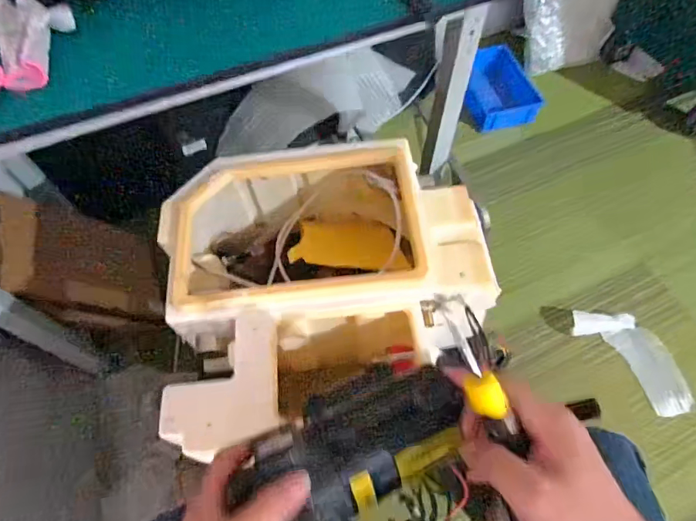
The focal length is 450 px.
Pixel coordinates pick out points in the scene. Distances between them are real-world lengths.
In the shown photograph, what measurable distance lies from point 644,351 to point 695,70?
90.3 cm

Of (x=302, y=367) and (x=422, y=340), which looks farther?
(x=302, y=367)

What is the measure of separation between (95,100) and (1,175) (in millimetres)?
667

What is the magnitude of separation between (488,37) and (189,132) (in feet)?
3.431

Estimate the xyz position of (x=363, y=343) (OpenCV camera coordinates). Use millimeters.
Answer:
(19, 101, 550)

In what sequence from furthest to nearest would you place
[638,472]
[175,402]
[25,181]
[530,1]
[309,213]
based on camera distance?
[530,1] → [25,181] → [309,213] → [638,472] → [175,402]

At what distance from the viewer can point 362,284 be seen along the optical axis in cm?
52.8

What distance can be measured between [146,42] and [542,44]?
136.8cm

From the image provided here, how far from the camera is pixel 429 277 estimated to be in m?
0.523

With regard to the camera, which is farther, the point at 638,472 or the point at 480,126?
the point at 480,126

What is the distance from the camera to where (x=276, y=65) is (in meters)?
0.600

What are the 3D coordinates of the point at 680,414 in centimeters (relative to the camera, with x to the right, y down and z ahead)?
(77.7, 36.0, 105.5)

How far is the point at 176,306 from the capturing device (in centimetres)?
51.7

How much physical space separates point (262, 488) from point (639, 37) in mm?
1789

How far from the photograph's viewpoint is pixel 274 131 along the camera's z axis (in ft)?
4.376

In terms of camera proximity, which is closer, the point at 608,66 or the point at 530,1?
the point at 530,1

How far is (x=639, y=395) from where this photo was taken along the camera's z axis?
1.088 meters

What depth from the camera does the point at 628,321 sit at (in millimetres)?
1122

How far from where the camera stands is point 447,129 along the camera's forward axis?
0.848m

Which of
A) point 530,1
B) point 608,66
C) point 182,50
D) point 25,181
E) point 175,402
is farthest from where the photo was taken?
point 608,66

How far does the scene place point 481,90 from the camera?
1489mm

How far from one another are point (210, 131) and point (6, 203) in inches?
21.57

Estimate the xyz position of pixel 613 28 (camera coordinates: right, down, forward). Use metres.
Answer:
(0.911, -0.797, 1.549)
